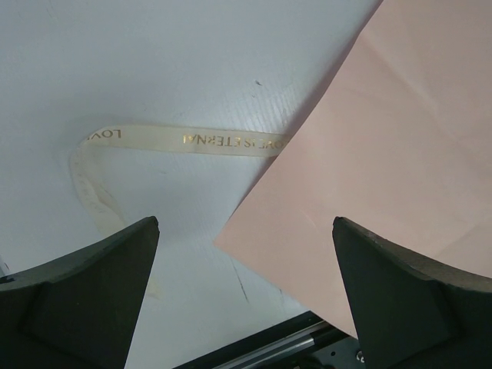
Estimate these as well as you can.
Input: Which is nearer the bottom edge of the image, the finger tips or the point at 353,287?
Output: the point at 353,287
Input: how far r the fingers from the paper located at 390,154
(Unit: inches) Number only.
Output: 9.9
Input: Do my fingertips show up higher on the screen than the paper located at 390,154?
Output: no
